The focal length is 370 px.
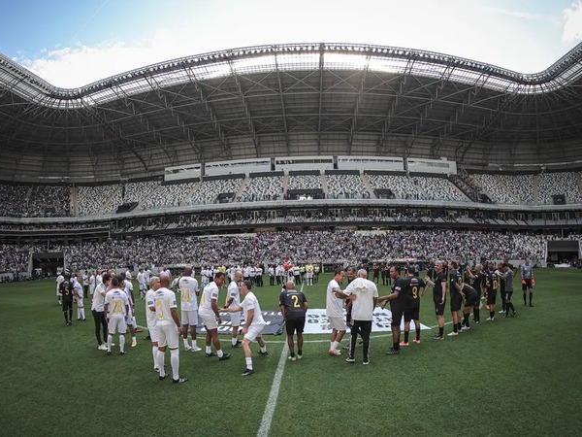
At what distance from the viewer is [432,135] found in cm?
5673

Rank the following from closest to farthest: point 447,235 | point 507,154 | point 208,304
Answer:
point 208,304 → point 447,235 → point 507,154

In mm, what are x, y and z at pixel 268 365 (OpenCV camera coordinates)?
(-509, 3282, 8339)

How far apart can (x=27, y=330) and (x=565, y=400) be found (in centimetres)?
1585

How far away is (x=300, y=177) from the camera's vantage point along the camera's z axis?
185 ft

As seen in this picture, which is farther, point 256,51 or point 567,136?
point 567,136

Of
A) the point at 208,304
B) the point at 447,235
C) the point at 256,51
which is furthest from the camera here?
the point at 447,235

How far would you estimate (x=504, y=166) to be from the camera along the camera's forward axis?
61719mm

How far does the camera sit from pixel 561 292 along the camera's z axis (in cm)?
1983

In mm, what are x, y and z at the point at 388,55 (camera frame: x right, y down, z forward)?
(9987, -16646, 38165)

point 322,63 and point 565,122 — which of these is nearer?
point 322,63

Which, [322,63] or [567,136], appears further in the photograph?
[567,136]

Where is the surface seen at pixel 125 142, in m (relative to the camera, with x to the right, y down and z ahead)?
(-24.57, -11.32, 55.57)

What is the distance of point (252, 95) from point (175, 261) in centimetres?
2284

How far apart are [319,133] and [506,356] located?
48114 millimetres

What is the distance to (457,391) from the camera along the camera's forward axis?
21.0 feet

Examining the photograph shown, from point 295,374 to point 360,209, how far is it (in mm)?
46094

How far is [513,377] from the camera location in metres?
7.04

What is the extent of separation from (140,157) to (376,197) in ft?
123

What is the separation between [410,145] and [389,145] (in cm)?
331

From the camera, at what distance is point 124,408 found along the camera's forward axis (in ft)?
20.4

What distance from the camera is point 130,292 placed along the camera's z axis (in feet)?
39.7

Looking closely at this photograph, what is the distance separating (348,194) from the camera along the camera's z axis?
5215cm
